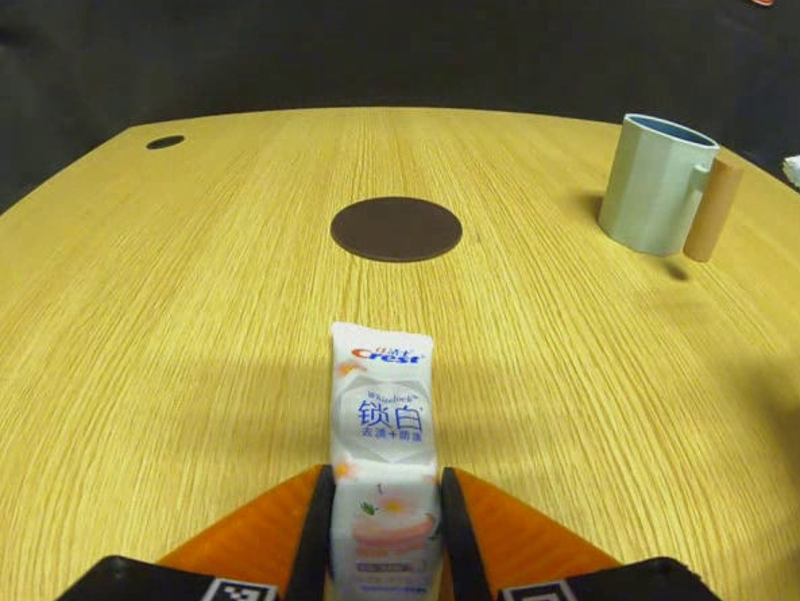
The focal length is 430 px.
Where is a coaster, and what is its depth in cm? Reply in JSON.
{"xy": [395, 230], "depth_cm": 18.5}
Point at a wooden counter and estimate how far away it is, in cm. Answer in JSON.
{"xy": [132, 361], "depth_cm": 12.9}
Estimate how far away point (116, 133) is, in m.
0.30
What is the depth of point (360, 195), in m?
0.21
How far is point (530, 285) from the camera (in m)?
0.16
